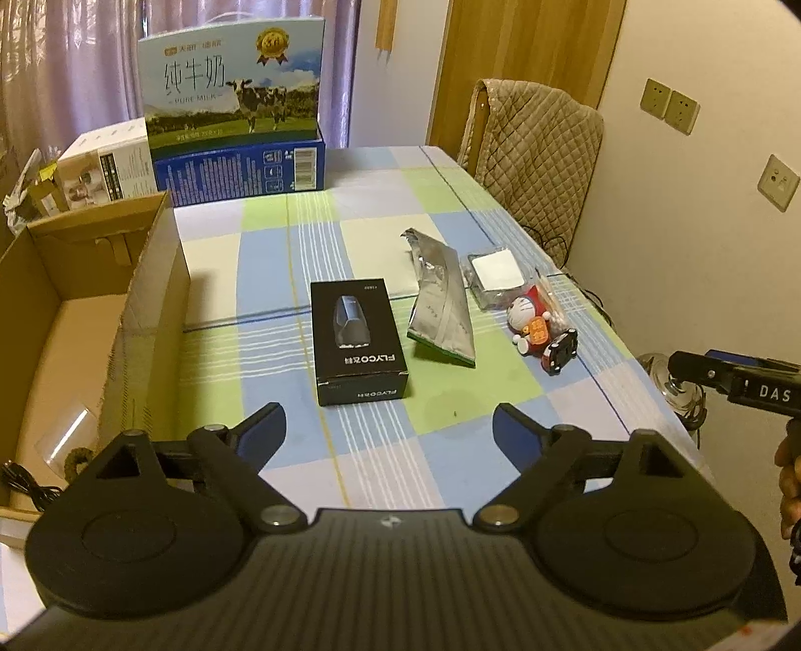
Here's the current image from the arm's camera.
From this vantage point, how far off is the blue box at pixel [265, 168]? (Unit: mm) 536 mm
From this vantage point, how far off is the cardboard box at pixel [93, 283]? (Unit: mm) 359 mm
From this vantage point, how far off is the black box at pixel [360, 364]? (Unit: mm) 314 mm
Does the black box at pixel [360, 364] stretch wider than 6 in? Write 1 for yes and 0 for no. 0
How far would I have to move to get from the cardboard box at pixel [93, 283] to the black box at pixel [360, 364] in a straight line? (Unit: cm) 36.1 cm
